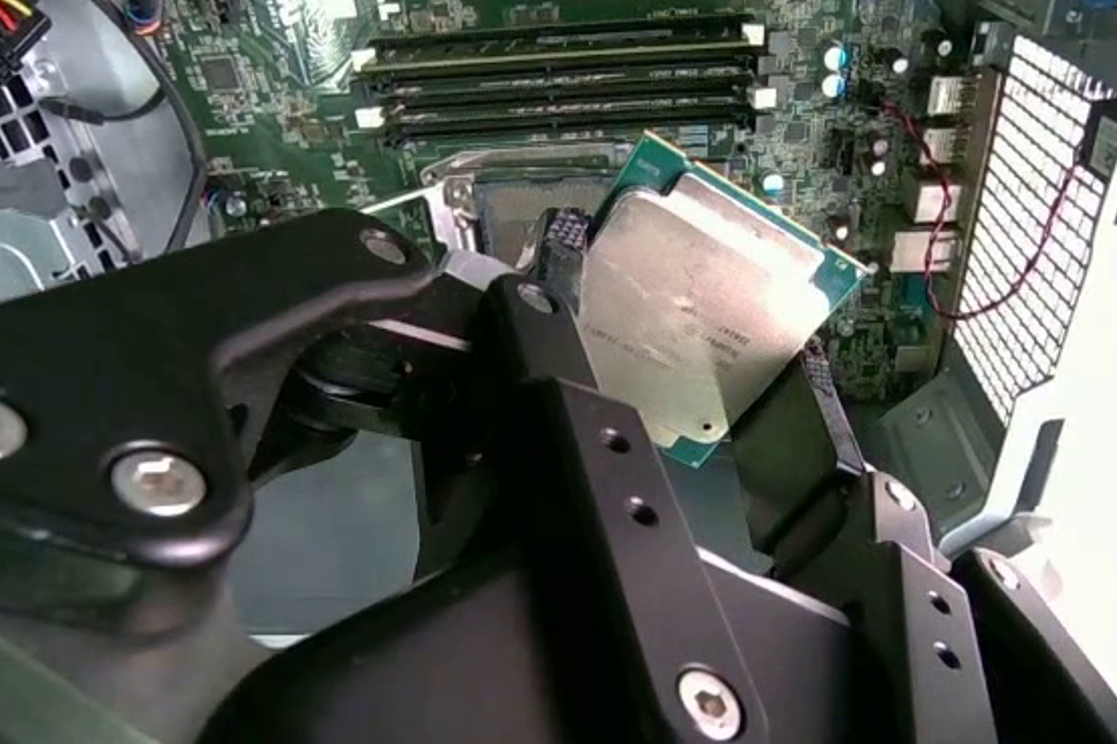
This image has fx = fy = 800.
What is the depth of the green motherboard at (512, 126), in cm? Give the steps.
Actual size ≈ 27.6 cm
Edge pixels: (200, 126), (898, 126)
Size in pixels = 898 - 200 = 698 px
Depth = focal length × actual size / size in pixels = 800 × 27.6 / 698 = 31.6 cm
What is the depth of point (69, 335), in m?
0.069
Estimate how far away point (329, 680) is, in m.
0.060
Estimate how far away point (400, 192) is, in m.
0.333
